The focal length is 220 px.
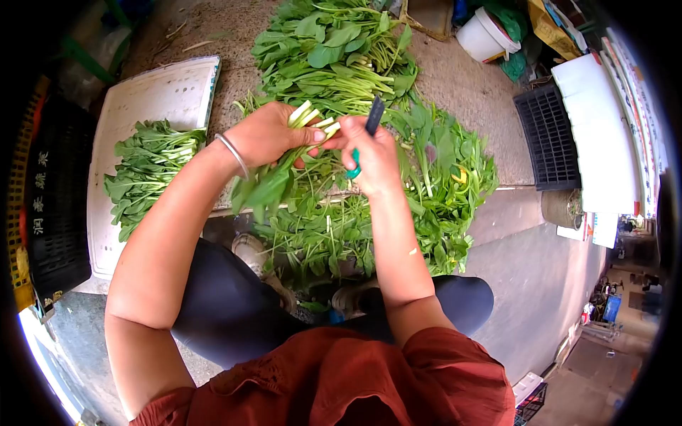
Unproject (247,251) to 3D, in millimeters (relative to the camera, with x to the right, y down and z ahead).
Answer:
(-244, 74, 522)

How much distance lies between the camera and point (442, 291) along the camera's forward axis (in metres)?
0.40

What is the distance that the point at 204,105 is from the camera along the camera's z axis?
36.5 cm

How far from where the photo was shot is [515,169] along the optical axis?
0.66m

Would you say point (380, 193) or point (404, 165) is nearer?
point (380, 193)

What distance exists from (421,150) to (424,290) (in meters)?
0.36

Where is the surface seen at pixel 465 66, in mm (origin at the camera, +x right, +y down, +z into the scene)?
(475, -603, 582)

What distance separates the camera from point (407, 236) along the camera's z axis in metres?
0.30

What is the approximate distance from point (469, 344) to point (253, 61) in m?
0.71

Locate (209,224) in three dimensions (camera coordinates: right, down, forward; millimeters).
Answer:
(-375, 6, 537)

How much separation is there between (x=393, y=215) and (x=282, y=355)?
0.23 metres

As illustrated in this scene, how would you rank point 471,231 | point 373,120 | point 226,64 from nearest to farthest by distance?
1. point 373,120
2. point 226,64
3. point 471,231

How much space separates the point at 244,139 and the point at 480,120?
0.78m

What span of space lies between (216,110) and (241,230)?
0.33 meters

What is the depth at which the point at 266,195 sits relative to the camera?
0.25 metres

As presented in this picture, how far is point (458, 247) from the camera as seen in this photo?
2.105 feet

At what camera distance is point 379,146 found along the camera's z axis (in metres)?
0.25

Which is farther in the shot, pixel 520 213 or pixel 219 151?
pixel 520 213

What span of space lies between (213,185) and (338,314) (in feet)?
2.13

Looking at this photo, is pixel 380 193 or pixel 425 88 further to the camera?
pixel 425 88

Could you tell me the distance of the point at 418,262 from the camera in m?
0.31

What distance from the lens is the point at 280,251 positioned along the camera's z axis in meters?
0.58

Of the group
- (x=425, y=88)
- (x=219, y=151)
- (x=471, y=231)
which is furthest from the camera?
(x=471, y=231)
